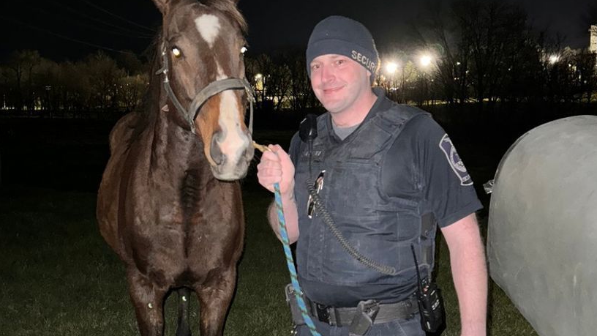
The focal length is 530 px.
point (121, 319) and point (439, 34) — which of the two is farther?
point (439, 34)

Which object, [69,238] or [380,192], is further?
[69,238]

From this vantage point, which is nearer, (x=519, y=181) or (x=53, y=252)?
(x=519, y=181)

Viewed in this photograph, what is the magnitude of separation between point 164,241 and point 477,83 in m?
39.4

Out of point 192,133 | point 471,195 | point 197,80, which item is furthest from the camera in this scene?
point 192,133

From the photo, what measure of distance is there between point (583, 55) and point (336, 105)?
119 ft

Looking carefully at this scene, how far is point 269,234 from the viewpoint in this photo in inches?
385

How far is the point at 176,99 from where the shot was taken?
3.03 m

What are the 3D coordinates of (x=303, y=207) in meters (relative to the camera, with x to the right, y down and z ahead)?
(0.02, 0.19, 2.46)

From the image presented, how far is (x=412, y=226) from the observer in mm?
2187

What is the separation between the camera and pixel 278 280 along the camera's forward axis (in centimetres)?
736

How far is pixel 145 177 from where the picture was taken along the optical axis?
143 inches

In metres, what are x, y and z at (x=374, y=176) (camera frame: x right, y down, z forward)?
(0.31, 0.03, 2.18)

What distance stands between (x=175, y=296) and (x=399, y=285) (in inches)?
206

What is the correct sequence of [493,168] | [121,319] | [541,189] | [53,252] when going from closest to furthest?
[541,189] < [121,319] < [53,252] < [493,168]

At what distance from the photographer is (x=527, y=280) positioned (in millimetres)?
3907

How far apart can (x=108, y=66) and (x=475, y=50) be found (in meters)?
58.5

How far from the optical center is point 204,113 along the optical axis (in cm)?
265

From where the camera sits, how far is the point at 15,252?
8.37m

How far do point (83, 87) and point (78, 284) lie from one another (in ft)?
255

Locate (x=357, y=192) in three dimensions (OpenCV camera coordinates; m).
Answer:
(0.25, 0.10, 2.20)

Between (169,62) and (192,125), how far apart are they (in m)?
0.46

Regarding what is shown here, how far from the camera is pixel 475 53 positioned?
38.7 m
